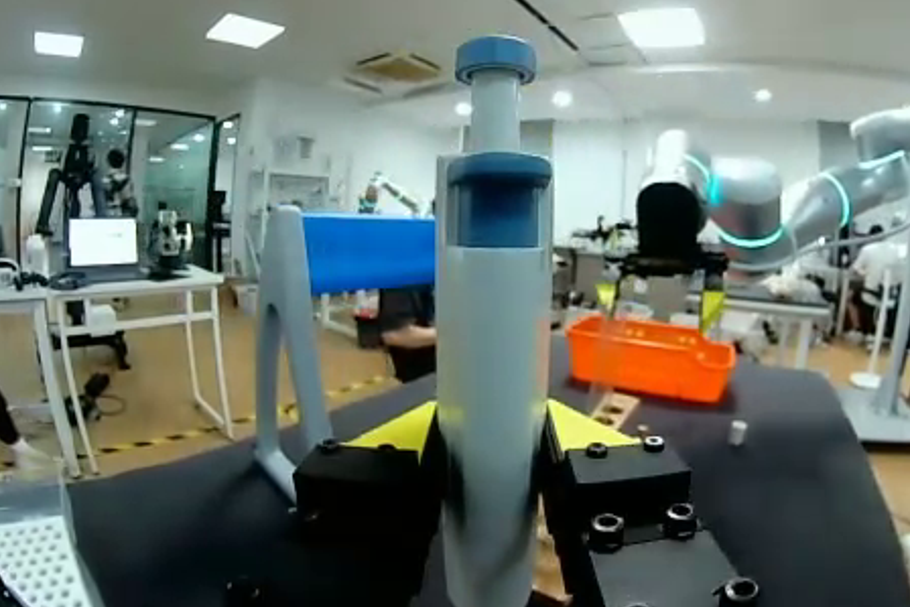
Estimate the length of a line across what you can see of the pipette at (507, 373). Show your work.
Real size ≈ 2.3 cm
Edge pixels: (437, 373), (547, 373)
Size in pixels = 547 - 437 = 110 px
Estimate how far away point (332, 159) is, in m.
5.040
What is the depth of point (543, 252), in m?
0.083
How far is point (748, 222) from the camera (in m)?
0.511
